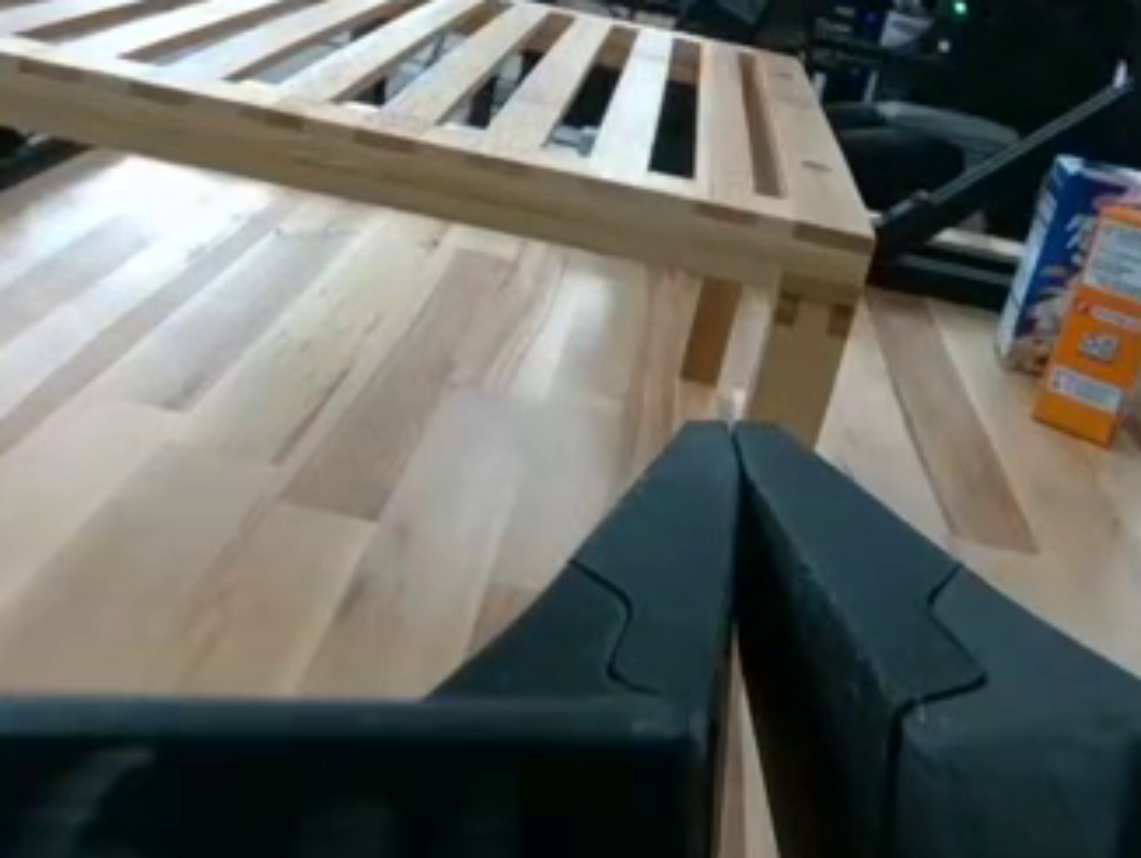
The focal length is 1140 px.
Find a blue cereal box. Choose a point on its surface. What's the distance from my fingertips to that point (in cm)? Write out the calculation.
Where the fingertips would meet: pixel (743, 477), depth ≈ 11.0 cm
Blue cereal box: pixel (1086, 183), depth ≈ 63.3 cm
Ahead = object depth - fingertip depth = 63.3 - 11.0 = 52.3 cm
Right of the fingertips ≈ 24.1 cm
Down from the fingertips ≈ -7.2 cm
Distance = √(ahead² + right² + down²) = √(52.3² + 24.1² + (-7.2)²) = 58.0 cm
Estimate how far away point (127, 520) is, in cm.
38.2
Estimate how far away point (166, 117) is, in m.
0.265
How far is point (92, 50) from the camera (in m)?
0.278
